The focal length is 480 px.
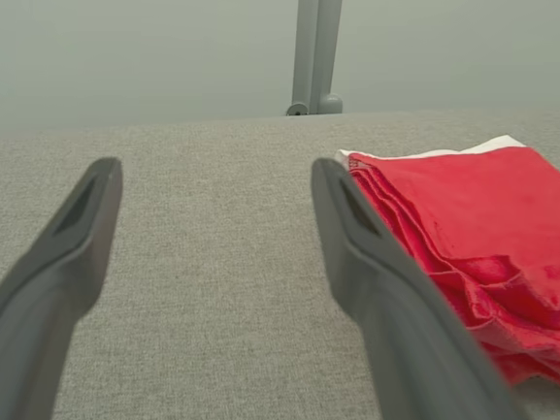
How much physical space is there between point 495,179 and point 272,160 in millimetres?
164

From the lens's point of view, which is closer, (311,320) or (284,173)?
(311,320)

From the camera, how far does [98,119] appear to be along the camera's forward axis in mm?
729

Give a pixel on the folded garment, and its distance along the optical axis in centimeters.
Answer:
[519,235], 26.8 centimeters

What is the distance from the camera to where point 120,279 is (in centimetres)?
28.2

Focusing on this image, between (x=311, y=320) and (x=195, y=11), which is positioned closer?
(x=311, y=320)

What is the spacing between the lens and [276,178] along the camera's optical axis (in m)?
0.38

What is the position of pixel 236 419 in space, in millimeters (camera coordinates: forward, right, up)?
(230, -20, -96)

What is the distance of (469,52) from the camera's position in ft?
2.65

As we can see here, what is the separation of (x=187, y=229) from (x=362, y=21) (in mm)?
551

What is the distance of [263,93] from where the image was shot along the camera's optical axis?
0.76 m

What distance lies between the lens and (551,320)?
0.23 m

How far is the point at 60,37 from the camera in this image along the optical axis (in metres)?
0.64

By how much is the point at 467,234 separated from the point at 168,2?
1.818 ft

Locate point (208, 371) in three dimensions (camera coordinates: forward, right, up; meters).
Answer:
(0.245, -0.036, -0.080)

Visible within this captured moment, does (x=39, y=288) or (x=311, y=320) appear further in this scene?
(x=311, y=320)

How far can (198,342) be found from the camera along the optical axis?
256 mm

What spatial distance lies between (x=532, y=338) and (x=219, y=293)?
0.15 meters
